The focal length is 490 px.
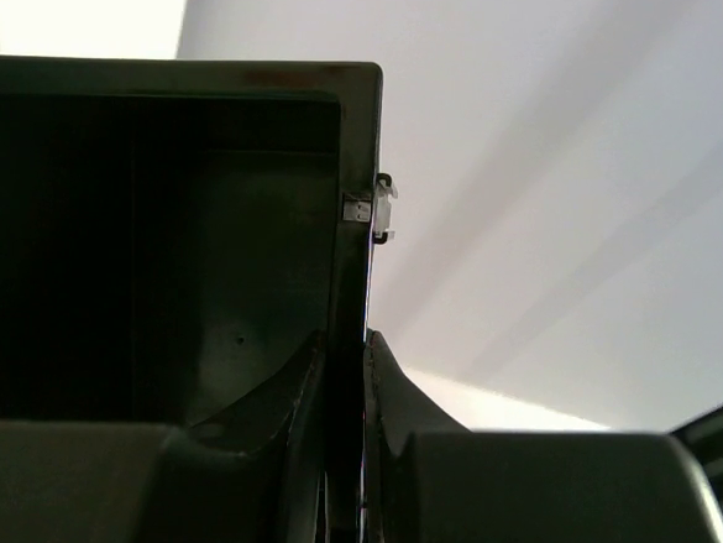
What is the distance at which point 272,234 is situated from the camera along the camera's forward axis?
8.32 inches

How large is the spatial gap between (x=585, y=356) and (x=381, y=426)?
0.724m

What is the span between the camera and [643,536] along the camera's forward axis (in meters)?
0.030

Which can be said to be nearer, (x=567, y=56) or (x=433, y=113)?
(x=567, y=56)

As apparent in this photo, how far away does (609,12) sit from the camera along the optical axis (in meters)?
0.396

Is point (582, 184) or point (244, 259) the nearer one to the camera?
point (244, 259)

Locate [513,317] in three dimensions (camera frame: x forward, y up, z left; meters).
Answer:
(0.669, -0.064, -0.211)

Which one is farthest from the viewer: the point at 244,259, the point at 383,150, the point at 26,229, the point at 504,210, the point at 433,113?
the point at 504,210

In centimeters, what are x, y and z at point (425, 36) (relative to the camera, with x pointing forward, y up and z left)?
(42.4, 20.4, -5.6)

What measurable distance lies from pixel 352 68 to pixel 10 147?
0.111 meters

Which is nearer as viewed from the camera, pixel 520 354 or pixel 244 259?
pixel 244 259

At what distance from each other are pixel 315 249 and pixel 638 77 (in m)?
0.381

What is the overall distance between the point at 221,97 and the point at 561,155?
0.440m

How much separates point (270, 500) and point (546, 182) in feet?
1.683

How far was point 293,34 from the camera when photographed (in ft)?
1.424

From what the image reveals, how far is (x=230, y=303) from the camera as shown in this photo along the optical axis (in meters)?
0.215

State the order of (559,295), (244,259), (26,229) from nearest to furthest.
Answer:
1. (26,229)
2. (244,259)
3. (559,295)

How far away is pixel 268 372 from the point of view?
0.218 meters

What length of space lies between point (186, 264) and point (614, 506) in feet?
0.683

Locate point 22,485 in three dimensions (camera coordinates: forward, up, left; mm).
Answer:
(32, -14, 23)

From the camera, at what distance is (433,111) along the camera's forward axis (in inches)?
18.59

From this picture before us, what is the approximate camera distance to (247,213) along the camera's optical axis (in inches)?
8.30

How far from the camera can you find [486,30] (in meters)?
0.415
